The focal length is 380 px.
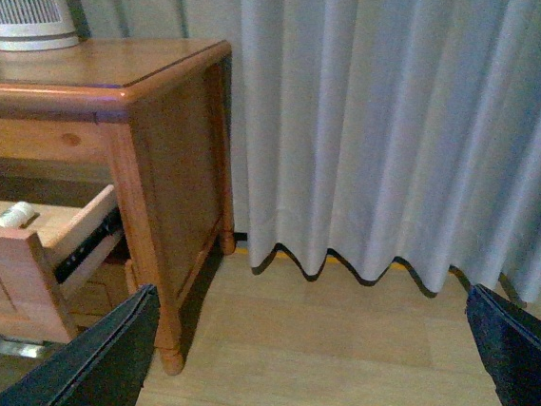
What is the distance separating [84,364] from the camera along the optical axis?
7.0 centimetres

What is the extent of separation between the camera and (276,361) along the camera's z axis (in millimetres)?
707

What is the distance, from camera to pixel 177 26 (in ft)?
2.400

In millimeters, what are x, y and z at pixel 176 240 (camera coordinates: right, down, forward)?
(-145, 57, 586)

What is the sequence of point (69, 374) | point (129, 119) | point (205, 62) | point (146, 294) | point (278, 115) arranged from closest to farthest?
point (69, 374)
point (146, 294)
point (129, 119)
point (205, 62)
point (278, 115)

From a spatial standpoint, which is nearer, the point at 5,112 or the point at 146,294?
the point at 146,294

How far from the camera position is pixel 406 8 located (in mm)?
626

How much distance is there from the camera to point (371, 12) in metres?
0.648

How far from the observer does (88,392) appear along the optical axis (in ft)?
0.230

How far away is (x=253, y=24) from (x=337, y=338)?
1.987 feet

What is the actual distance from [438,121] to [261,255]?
48.1cm

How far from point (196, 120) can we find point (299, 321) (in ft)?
1.505

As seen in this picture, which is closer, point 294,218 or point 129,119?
point 129,119

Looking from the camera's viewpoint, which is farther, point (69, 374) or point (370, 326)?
point (370, 326)

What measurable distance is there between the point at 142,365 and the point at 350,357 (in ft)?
2.295

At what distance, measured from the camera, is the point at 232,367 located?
69.7 cm

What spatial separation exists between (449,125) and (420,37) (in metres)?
0.179

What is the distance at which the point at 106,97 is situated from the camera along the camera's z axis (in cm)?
39.5

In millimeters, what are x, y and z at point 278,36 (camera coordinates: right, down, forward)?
(14, -297, 683)

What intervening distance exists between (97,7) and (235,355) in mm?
711

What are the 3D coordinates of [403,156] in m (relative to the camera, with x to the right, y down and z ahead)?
(0.254, -0.089, 0.718)

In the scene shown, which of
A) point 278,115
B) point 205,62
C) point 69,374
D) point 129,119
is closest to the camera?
point 69,374

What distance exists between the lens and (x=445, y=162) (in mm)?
732
